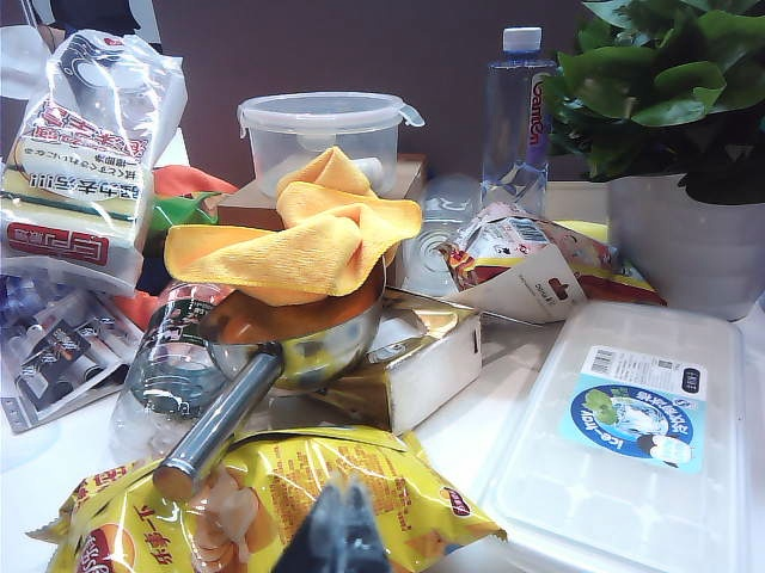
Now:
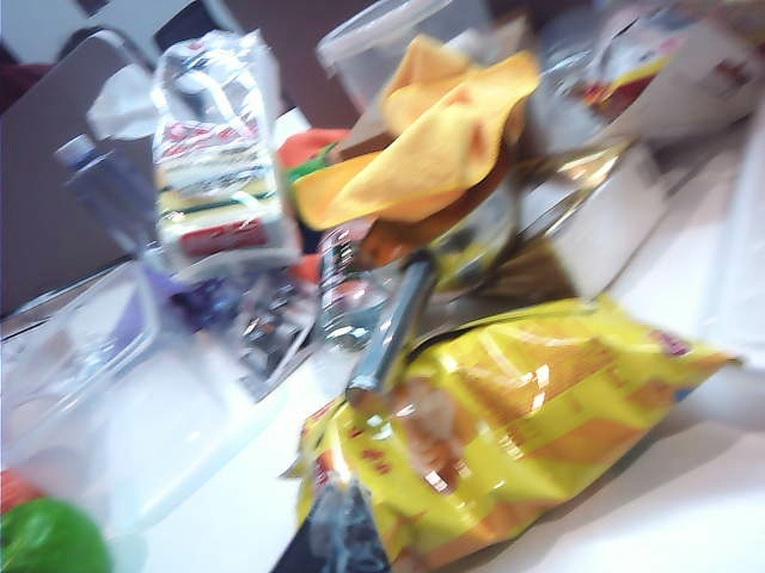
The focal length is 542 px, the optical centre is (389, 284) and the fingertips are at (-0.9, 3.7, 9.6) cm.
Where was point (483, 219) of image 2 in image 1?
[341, 334]
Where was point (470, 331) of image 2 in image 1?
[294, 438]
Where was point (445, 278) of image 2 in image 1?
[284, 376]
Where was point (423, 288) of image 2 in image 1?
[264, 382]
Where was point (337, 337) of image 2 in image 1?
[153, 397]
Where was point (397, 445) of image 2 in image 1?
[184, 536]
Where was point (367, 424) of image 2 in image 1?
[161, 505]
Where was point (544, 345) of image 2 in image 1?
[355, 474]
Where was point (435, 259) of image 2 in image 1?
[283, 356]
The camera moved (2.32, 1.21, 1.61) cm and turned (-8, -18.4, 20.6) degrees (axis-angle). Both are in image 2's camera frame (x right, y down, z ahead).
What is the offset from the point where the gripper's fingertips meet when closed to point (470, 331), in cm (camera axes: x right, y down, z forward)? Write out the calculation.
Same point in image 1: (294, 438)
Lens distortion: small
Corrected for the turn = (294, 438) rotated by (8, 18.4, -20.6) degrees = (512, 353)
Disparity in x = 512 − 470 = 42 px
Pixels from centre = 512 − 389 = 123 px
Depth = (focal length × move right − pixels from centre × move ahead) / disparity = (542 × 2.32 − 123 × 1.61) / 42 = (1257.44 − 198.03) / 42 = 1059.41 / 42 = 25.2 cm
Right of the camera = (x − centre x) × depth / focal length = (470 − 389) × 25.2 / 542 = 3.8 cm
Down from the camera = (y − centre y) × depth / focal length = (331 − 284) × 25.2 / 542 = 2.2 cm
Offset = (right, down, depth) − fingertips = (3.8, 2.2, 25.2) − (-0.9, 3.7, 9.6) = (4.7, -1.5, 15.6) cm
If I closed now, would that point be between the fingertips? no
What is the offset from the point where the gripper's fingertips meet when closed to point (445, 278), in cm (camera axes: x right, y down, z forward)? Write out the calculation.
Same point in image 1: (284, 376)
Lens distortion: small
Corrected for the turn = (284, 376) rotated by (8, 18.4, -20.6) degrees = (482, 300)
Disparity in x = 482 − 445 = 37 px
Pixels from centre = 482 − 389 = 93 px
Depth = (focal length × move right − pixels from centre × move ahead) / disparity = (542 × 2.32 − 93 × 1.61) / 37 = (1257.44 − 149.73) / 37 = 1107.71 / 37 = 29.9 cm
Right of the camera = (x − centre x) × depth / focal length = (445 − 389) × 29.9 / 542 = 3.1 cm
Down from the camera = (y − centre y) × depth / focal length = (278 − 284) × 29.9 / 542 = -0.3 cm
Offset = (right, down, depth) − fingertips = (3.1, -0.3, 29.9) − (-0.9, 3.7, 9.6) = (4.0, -4.0, 20.3) cm
If I closed now, would that point be between the fingertips? no
